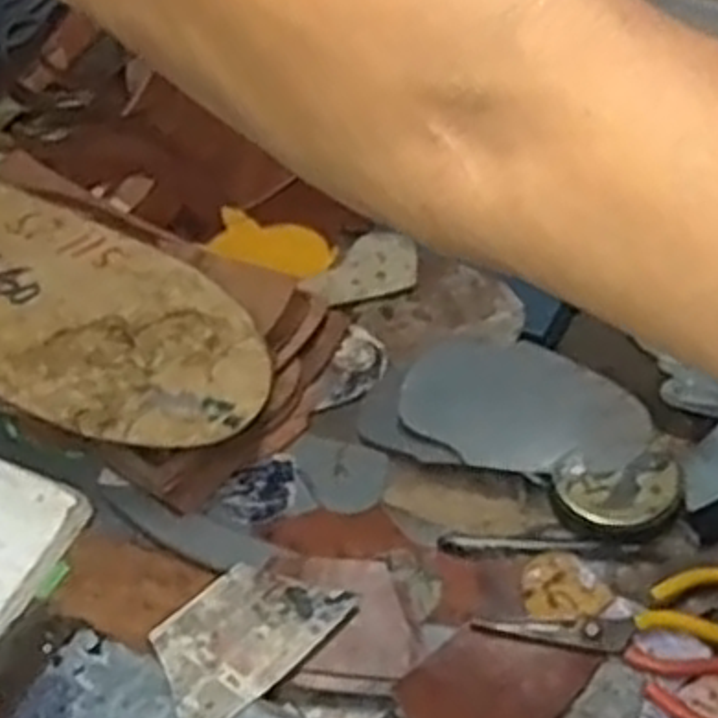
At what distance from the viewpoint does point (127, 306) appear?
2.491ft

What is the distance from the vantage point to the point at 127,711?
2.040 ft

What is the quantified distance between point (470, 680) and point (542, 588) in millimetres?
73

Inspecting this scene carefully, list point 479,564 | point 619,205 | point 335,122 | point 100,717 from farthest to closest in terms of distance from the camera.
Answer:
1. point 479,564
2. point 100,717
3. point 335,122
4. point 619,205

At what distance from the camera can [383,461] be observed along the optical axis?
0.751 meters

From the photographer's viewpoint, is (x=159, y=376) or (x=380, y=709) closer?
(x=380, y=709)

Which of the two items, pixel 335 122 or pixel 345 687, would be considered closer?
pixel 335 122

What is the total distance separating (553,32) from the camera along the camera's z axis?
0.282 m

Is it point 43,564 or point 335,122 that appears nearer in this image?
point 335,122

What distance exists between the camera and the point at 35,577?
26.10 inches

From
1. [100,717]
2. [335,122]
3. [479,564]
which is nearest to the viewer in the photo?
[335,122]

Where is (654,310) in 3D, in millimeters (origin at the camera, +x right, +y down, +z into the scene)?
(66, -11, 266)

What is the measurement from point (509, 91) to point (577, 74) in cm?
1.8

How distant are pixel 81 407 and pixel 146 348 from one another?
2.25 inches

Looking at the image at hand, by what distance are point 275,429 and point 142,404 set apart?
92 mm

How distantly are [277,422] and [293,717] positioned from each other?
209mm

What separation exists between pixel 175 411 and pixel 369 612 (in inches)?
6.52

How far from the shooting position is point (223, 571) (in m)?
0.688

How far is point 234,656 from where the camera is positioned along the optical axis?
638 mm

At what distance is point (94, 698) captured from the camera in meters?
0.629

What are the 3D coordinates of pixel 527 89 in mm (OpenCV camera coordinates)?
(40, -63, 283)

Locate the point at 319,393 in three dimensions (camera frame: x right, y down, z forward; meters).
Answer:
(-0.026, 0.023, 0.789)

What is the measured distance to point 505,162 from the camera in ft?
0.949
